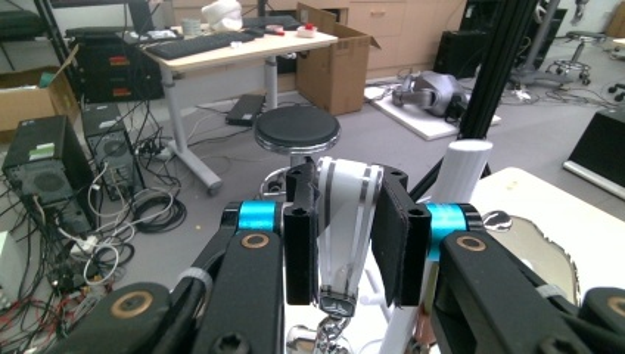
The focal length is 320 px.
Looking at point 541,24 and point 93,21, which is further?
point 541,24

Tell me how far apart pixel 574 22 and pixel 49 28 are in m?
4.659

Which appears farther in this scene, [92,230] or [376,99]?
[376,99]

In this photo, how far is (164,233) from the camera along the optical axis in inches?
51.10

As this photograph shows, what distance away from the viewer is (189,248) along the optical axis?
124.3 centimetres

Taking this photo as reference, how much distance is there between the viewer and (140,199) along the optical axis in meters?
1.408

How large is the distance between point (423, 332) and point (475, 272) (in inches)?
7.55

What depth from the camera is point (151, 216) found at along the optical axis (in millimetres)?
1337

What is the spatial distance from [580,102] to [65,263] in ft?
11.886

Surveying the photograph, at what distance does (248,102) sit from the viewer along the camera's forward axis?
7.607ft

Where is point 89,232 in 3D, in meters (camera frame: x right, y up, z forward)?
(-0.891, -0.220, 1.265)

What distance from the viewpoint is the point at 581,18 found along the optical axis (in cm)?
333.9

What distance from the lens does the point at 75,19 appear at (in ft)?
6.742

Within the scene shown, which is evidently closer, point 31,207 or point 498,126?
point 31,207

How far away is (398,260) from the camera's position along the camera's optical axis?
82mm

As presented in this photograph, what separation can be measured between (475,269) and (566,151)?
2.505m

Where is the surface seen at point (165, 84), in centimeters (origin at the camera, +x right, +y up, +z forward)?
(-67.0, 42.0, 145.2)

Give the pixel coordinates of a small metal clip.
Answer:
(333, 306)
